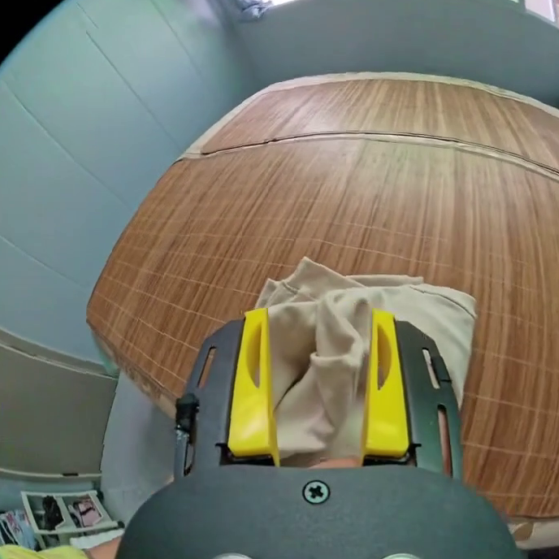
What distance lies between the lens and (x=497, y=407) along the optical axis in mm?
179

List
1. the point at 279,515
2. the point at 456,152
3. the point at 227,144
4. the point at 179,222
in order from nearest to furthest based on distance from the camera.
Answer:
the point at 279,515 → the point at 456,152 → the point at 179,222 → the point at 227,144

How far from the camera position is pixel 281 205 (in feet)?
1.68

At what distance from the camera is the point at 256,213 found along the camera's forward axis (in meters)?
0.53

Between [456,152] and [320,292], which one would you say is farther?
[456,152]

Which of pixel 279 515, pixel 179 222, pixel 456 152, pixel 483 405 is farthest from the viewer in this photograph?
pixel 179 222

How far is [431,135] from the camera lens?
0.48 meters

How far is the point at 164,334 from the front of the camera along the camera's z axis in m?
0.47

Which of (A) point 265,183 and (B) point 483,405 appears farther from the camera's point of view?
(A) point 265,183

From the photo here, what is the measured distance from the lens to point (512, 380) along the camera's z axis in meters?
0.18

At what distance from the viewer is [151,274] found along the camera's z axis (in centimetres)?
59.7

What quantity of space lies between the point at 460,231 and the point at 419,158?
23.9 centimetres

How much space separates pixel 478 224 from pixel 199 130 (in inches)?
73.64

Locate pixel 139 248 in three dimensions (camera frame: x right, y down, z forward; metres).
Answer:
(-0.471, -0.118, 0.697)

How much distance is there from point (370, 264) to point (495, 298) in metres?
0.22

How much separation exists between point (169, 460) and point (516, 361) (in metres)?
1.49

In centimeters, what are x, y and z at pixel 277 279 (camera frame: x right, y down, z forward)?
(-0.4, -0.1, 41.2)

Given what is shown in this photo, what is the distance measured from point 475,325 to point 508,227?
0.23m

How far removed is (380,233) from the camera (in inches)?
15.04

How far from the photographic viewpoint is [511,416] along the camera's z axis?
6.36 inches

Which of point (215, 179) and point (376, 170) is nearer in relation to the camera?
point (376, 170)

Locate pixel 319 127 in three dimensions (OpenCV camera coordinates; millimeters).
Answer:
(109, -498, 650)

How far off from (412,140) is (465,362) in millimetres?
573
